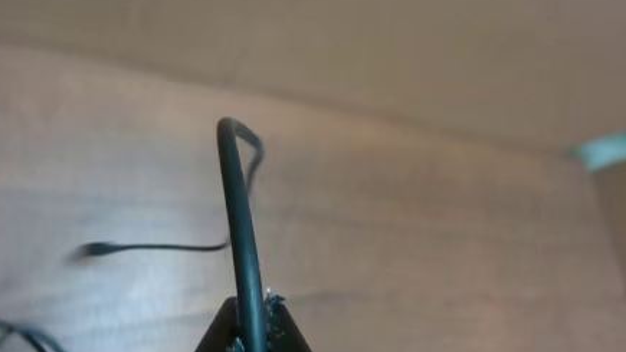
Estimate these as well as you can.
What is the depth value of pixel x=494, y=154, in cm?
82.2 cm
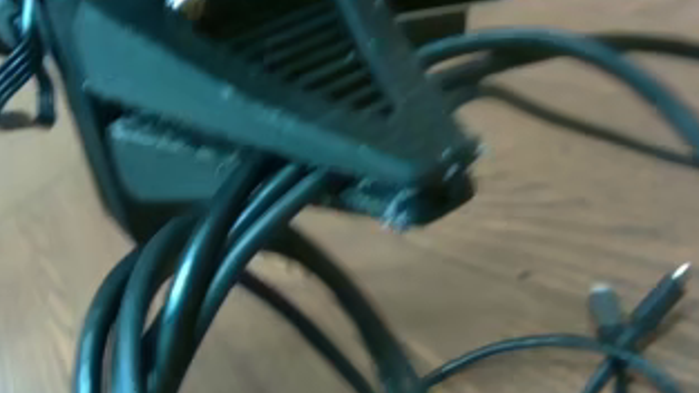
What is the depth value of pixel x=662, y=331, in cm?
30.5 cm
